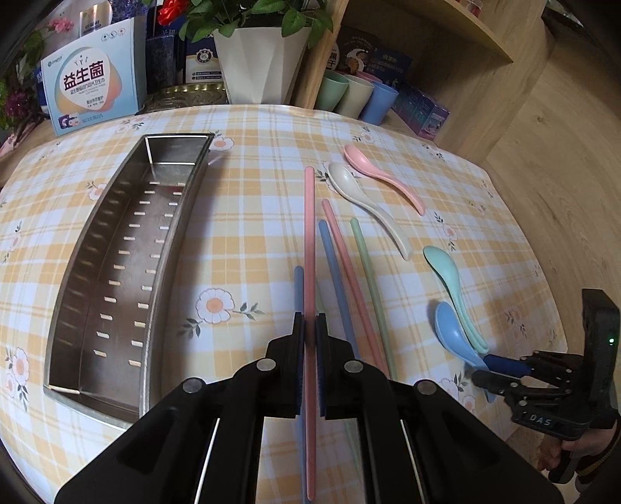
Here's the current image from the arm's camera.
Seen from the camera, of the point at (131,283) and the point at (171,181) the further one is the point at (171,181).
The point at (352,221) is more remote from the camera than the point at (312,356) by 13 cm.
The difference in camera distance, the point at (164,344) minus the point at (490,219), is -23 cm.
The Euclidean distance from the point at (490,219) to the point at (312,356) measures 47 cm.
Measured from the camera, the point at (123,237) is 18 cm away.
